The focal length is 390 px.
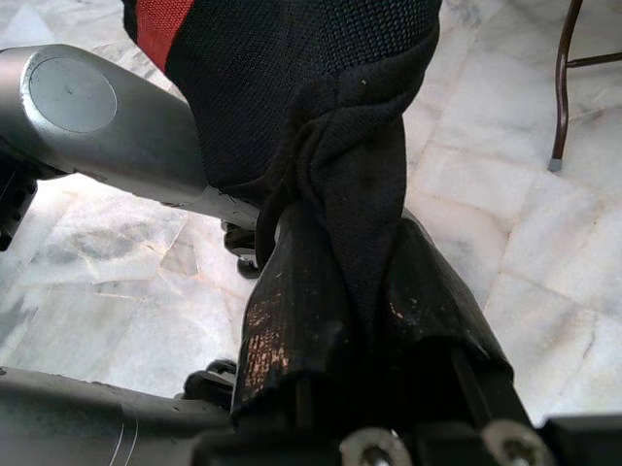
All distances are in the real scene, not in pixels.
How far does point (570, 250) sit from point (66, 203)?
1.199 m

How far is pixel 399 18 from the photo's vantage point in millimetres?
68

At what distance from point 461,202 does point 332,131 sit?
2.868 ft

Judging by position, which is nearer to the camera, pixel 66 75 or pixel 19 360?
pixel 66 75

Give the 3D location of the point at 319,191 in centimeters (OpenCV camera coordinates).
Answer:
(0.1, -0.7, 7.2)

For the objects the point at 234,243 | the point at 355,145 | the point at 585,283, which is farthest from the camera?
the point at 585,283

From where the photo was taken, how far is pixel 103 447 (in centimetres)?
24.3

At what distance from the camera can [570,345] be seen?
0.730m

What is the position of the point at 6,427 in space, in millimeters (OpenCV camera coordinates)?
(-165, 107, 208)

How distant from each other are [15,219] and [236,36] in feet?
0.858

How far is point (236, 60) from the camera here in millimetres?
109

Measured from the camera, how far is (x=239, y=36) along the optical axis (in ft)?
0.345

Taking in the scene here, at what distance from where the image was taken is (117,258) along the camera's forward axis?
0.930 meters

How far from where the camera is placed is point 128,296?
34.93 inches

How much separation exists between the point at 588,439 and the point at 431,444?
0.024 m

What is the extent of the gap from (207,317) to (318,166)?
2.718 ft

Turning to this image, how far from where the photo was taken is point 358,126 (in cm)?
6.9

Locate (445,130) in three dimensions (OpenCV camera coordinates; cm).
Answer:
(32.3, -23.7, 95.8)

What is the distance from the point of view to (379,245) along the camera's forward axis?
0.203ft

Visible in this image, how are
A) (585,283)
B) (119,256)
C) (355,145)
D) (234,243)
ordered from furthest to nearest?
(119,256), (585,283), (234,243), (355,145)

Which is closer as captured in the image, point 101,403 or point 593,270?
point 101,403

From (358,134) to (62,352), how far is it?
1.016 metres

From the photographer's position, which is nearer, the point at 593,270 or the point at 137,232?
the point at 593,270
